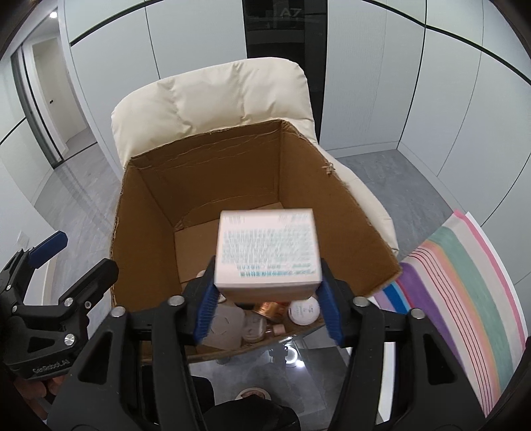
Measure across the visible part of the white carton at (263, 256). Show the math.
Actual size ≈ 5.2 cm
Endpoints: (215, 258), (319, 254)
Size in the image = √((319 - 215)² + (258 - 254)²) = 104 px
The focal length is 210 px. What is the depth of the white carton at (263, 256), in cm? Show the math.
Depth = focal length × actual size / size in the image = 210 × 5.2 / 104 = 10.5 cm
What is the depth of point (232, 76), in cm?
43.2
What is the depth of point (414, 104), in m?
1.02
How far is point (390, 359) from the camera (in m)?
0.22
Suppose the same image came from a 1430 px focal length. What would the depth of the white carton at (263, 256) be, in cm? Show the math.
Depth = focal length × actual size / size in the image = 1430 × 5.2 / 104 = 71.5 cm
